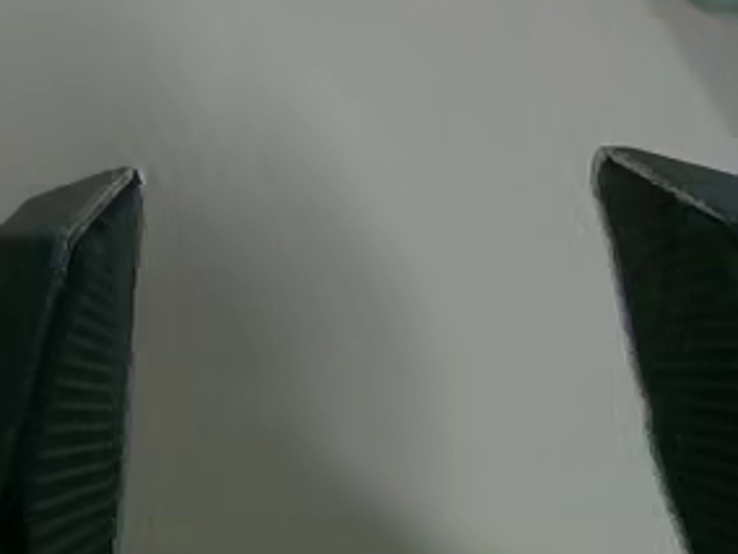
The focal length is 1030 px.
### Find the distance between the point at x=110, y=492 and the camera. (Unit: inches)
3.2

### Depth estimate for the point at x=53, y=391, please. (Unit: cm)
6.8

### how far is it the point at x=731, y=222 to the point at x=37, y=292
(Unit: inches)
2.0

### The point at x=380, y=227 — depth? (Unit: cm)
23.5

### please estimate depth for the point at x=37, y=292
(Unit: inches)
2.8

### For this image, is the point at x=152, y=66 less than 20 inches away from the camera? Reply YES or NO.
YES

